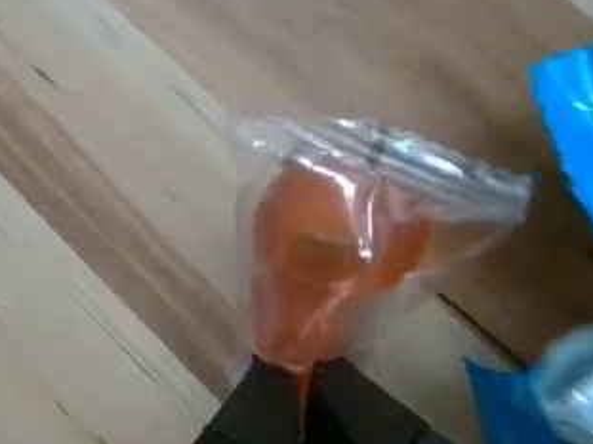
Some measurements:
- Tell me the distance from the viewpoint to the small orange candy located at (323, 246). (in inches) Answer in JSON.
- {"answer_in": 3.9}
- Q: distance between the small orange candy located at (323, 246) and pixel (237, 239) (inches)? Answer in JSON.
- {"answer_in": 0.7}
- From where the camera sits, does pixel (498, 119) lie nearer than pixel (14, 94)? Answer in JSON.
- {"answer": true}
- How far is pixel (130, 143) from where the picture was taken (inches)? Answer in JSON.
- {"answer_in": 4.4}
- depth of pixel (508, 187)
(in inches) Answer in JSON.
- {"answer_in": 3.6}
- I need the actual distance from pixel (508, 187) to pixel (14, 94), not the on-screen one. (in inches) Answer in JSON.
- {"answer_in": 3.6}
- What's the depth of pixel (237, 239) in this frame (inches)? Answer in JSON.
- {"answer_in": 4.2}
- Depth estimate for pixel (275, 372), please. (in inches) Answer in JSON.
- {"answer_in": 3.7}
